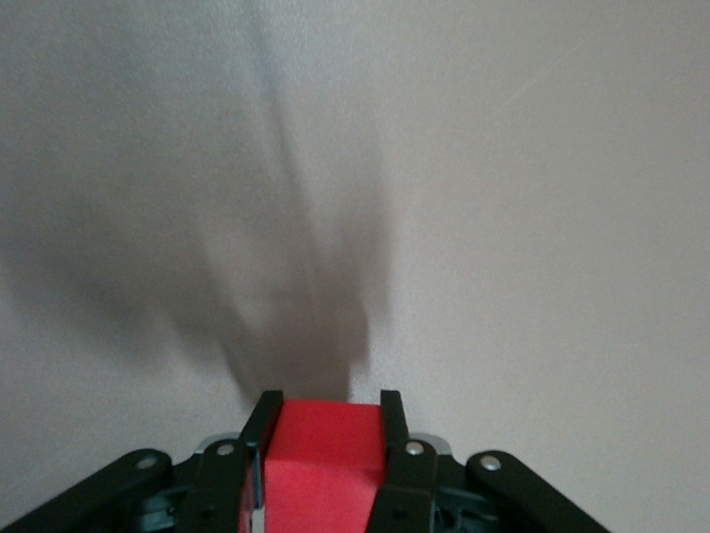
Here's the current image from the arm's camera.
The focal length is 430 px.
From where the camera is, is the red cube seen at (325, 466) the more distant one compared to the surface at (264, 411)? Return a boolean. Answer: False
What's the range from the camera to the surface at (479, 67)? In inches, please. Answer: About 6.2 in.
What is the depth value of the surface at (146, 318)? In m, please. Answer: 0.155 m from the camera.
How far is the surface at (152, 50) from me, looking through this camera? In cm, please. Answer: Estimated at 13.5 cm.
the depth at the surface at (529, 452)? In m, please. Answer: Close to 0.210 m.
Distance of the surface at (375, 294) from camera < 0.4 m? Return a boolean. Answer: True
